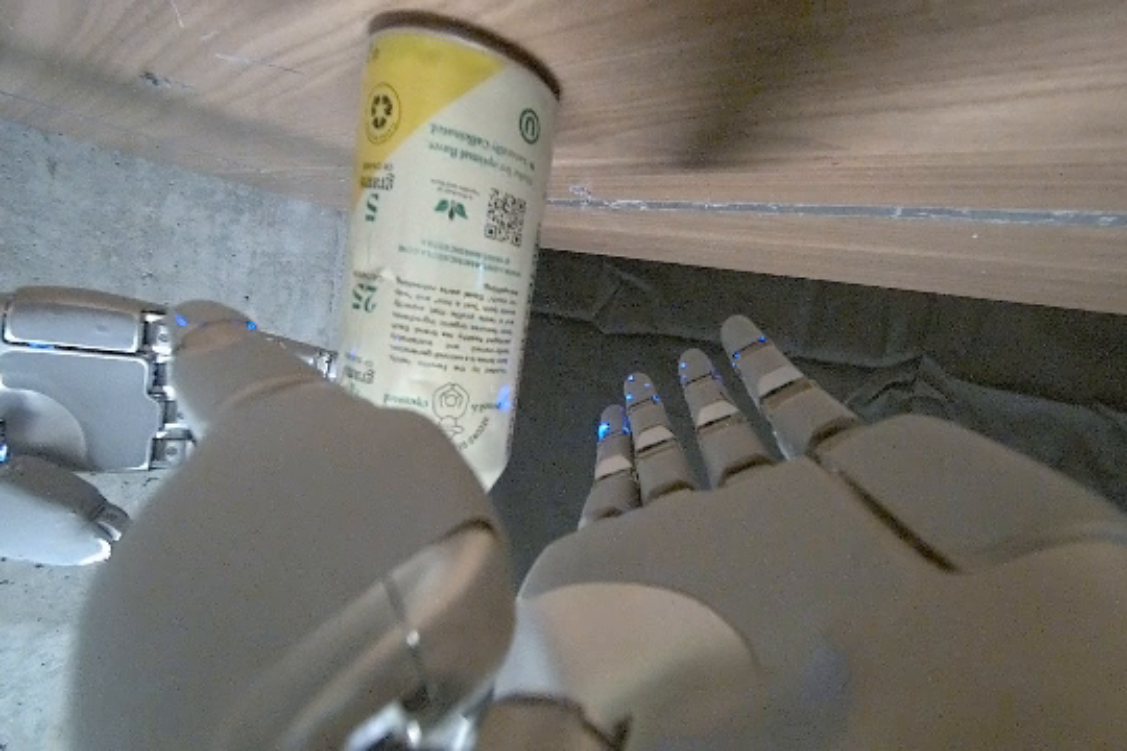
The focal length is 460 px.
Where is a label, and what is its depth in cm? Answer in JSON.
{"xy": [453, 155], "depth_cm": 13.6}
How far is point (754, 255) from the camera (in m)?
0.42
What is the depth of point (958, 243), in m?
0.26
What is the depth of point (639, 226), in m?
0.38
